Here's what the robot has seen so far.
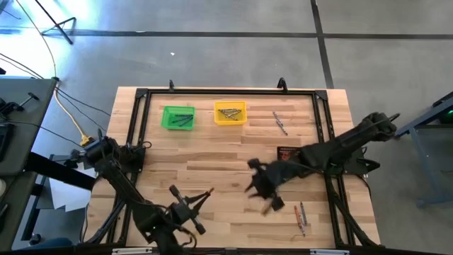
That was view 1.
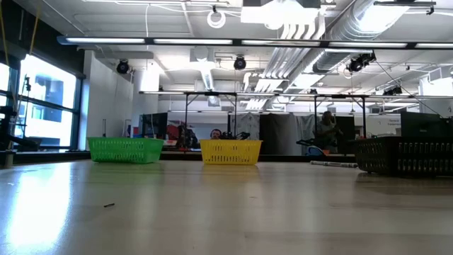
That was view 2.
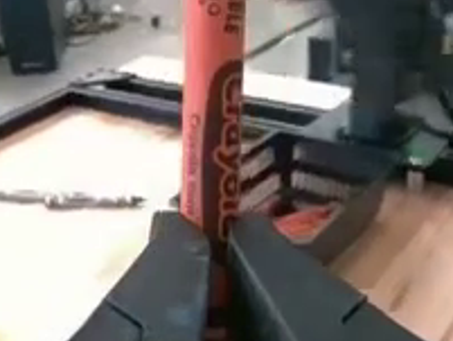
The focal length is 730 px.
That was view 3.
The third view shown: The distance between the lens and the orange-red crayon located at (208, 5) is 0.10 m.
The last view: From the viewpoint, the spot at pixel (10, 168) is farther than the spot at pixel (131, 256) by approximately 0.15 m.
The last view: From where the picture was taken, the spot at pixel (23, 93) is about 3.49 m away.
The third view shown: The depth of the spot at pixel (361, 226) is 0.56 m.
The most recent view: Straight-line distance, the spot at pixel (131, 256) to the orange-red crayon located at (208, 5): 0.48 m.
